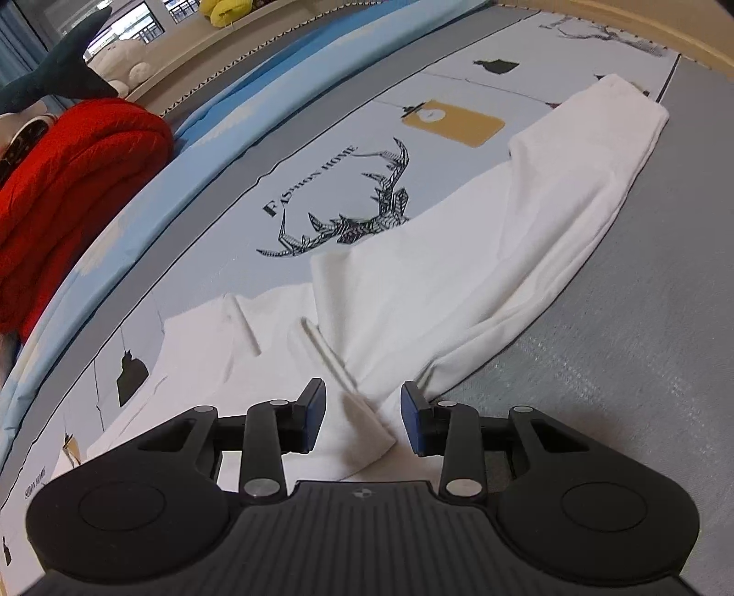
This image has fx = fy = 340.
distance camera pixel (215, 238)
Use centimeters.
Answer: Close to 35.7 cm.
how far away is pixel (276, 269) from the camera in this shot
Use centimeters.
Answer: 29.5 cm from the camera.
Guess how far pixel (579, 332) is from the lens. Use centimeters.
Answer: I'd say 18.2 cm.
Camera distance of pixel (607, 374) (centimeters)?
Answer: The camera is 16.3 cm from pixel (607, 374).
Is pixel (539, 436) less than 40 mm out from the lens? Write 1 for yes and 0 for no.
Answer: 0
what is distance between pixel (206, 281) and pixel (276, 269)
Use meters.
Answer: Estimated: 0.090 m.
